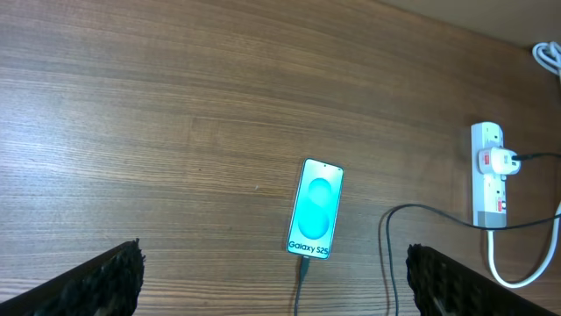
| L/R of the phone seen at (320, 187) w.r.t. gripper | Right |
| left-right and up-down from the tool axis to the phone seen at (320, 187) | Right 61 mm and down 165 mm |
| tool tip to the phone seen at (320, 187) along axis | 311 mm |
